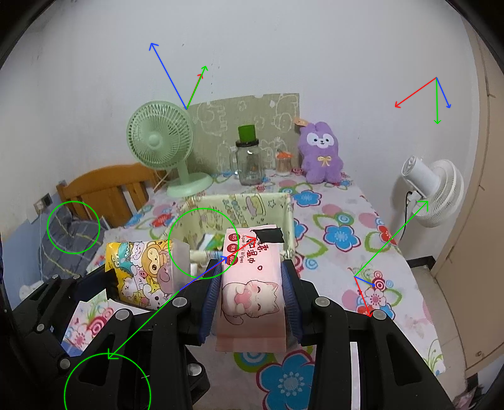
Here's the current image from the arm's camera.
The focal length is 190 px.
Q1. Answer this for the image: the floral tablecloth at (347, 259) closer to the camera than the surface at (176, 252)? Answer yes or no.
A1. No.

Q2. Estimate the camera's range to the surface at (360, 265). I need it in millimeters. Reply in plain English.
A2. 299 mm or so.

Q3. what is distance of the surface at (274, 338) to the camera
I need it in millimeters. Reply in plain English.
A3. That's 95 mm.

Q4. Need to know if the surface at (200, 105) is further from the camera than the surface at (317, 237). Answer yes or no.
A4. Yes.

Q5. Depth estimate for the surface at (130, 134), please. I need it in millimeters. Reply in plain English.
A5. I'd say 459 mm.

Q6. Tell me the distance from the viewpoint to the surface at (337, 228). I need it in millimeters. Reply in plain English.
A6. Approximately 391 mm.

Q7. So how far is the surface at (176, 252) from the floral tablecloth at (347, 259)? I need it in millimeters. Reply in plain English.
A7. Best guess: 304 mm.

